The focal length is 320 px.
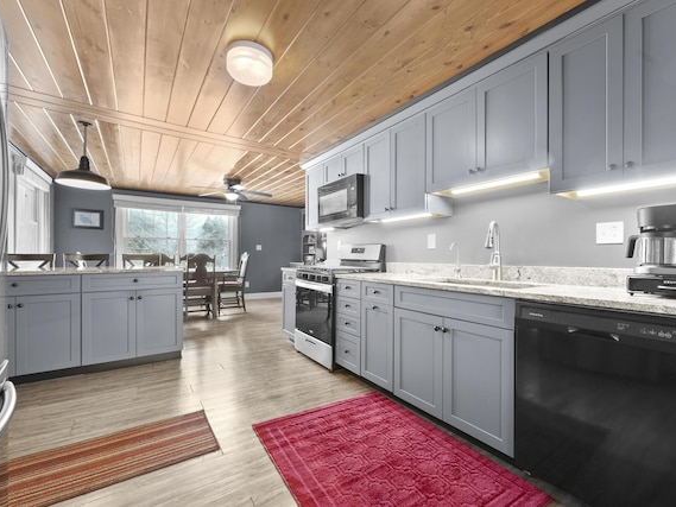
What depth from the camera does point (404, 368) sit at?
221 cm

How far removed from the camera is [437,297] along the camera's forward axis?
197 centimetres

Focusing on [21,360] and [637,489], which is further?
[21,360]

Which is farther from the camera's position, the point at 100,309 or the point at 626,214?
the point at 100,309

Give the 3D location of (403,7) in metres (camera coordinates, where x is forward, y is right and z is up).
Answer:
(1.68, 0.34, 1.28)

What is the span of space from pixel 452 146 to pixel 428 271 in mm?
1079

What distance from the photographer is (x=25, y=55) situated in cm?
211

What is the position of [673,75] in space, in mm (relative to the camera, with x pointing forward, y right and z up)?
(1368, 1458, 774)

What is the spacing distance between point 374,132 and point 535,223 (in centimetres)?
173

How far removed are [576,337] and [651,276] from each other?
14.7 inches

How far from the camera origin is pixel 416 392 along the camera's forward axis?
83.3 inches

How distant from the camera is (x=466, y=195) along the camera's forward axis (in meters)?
2.56

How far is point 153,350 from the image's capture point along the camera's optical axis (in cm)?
323

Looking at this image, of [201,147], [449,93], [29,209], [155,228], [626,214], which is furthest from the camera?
[155,228]

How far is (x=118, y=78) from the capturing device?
240 centimetres

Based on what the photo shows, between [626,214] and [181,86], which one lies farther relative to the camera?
[181,86]

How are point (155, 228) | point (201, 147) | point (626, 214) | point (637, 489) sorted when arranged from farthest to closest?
point (155, 228)
point (201, 147)
point (626, 214)
point (637, 489)

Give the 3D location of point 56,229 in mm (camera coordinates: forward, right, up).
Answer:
(5912, -4986, 421)

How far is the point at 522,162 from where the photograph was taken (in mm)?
1917

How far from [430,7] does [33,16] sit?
6.93ft

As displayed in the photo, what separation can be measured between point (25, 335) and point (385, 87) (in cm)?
349

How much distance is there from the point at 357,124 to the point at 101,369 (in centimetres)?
332

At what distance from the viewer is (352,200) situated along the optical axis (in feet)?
10.9
